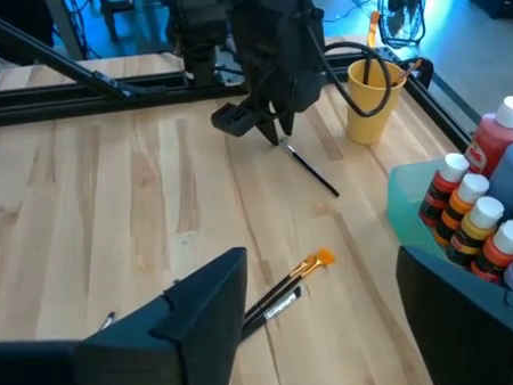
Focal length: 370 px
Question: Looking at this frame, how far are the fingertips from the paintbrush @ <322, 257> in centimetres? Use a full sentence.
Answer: From the fingertips, the distance to the paintbrush @ <322, 257> comes to 33.3 centimetres.

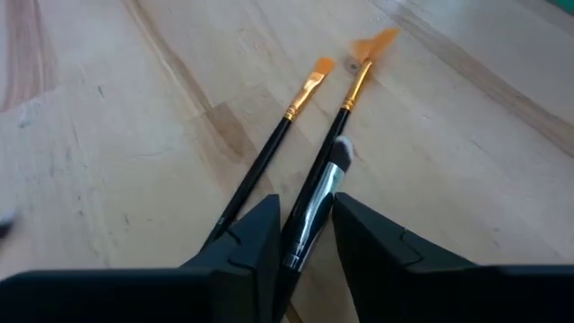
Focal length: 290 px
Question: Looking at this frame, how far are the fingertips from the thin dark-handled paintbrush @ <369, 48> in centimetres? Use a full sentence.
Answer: From the fingertips, the distance to the thin dark-handled paintbrush @ <369, 48> comes to 8.6 centimetres.

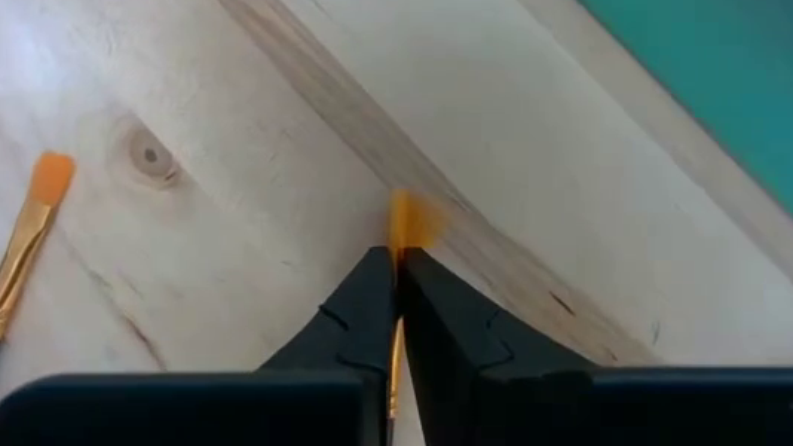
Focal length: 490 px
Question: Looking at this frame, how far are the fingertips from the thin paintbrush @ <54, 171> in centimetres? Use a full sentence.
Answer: From the fingertips, the distance to the thin paintbrush @ <54, 171> comes to 7.8 centimetres.

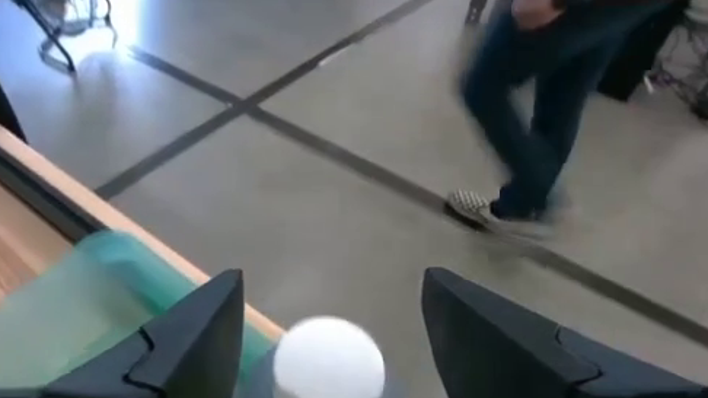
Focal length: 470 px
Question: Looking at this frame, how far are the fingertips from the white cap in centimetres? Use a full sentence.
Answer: From the fingertips, the distance to the white cap comes to 1.9 centimetres.

